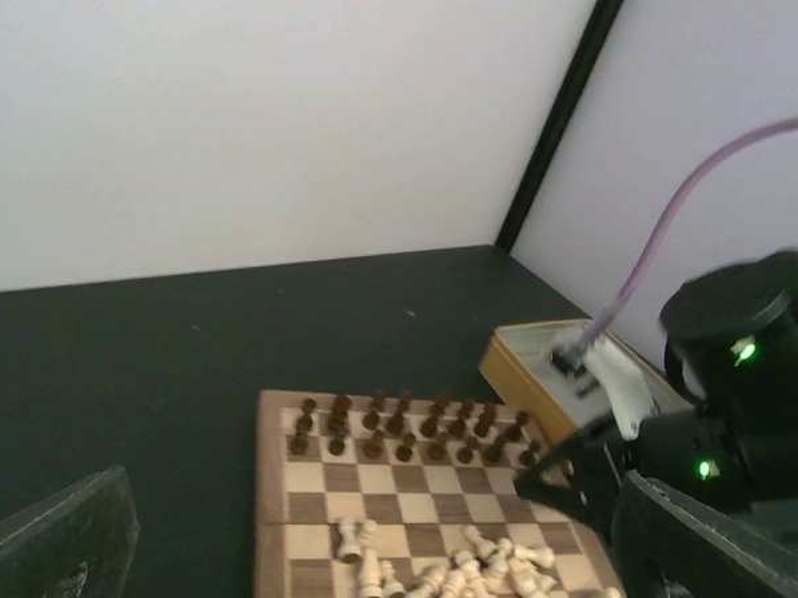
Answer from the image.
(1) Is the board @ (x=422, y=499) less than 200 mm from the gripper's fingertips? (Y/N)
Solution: N
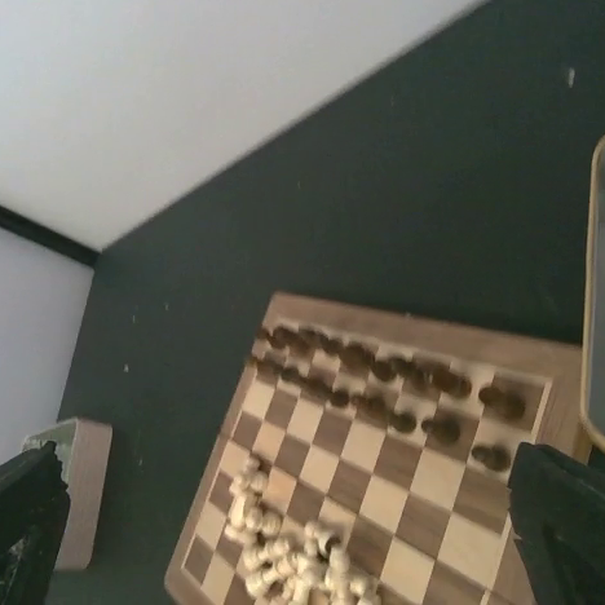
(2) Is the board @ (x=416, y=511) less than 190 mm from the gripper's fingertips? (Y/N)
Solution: N
